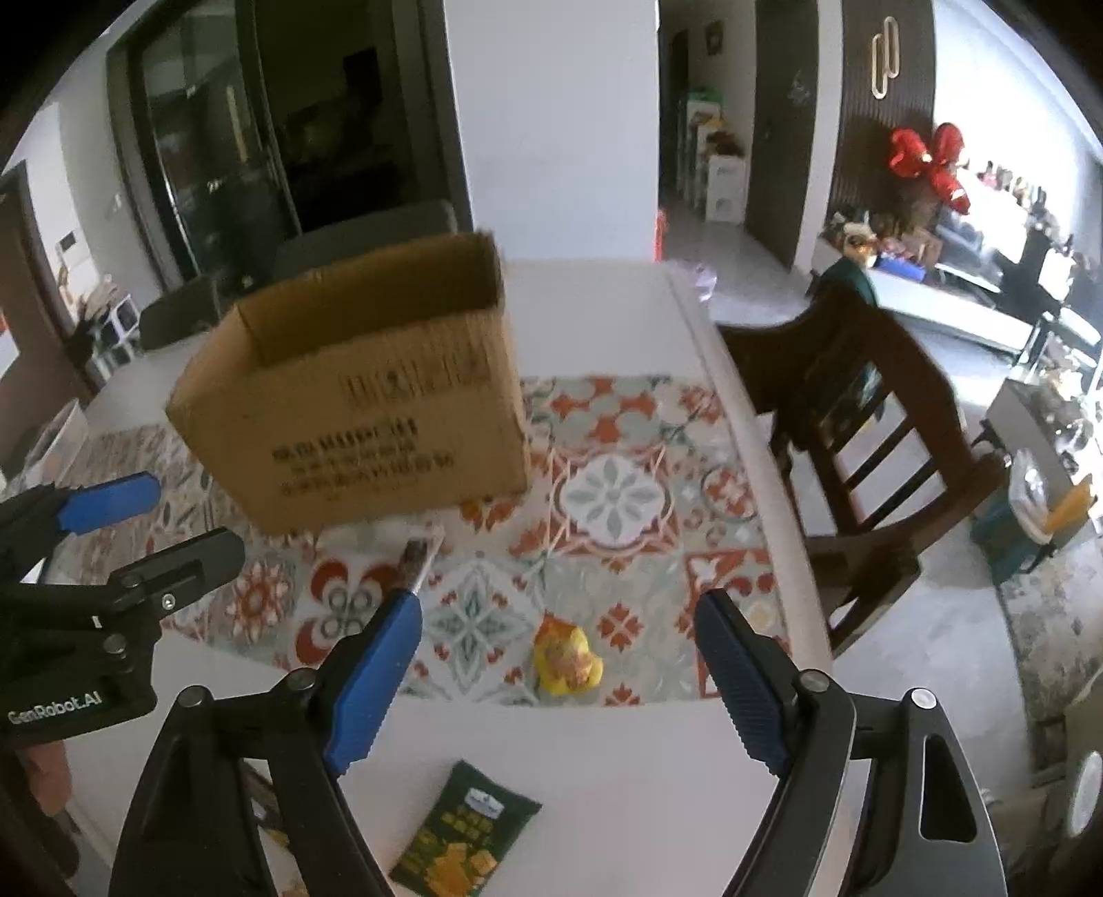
(1) Does the small yellow wrapped candy near (567,662) measure less than 5 centimeters from side to side? Write 1 for yes and 0 for no.
Solution: 1
